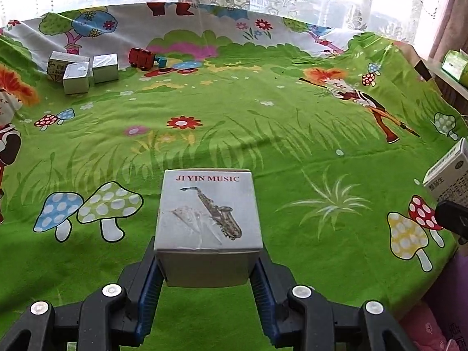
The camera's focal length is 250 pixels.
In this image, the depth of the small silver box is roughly 96 millimetres.
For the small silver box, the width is 39 millimetres.
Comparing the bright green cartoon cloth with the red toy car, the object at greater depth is the red toy car.
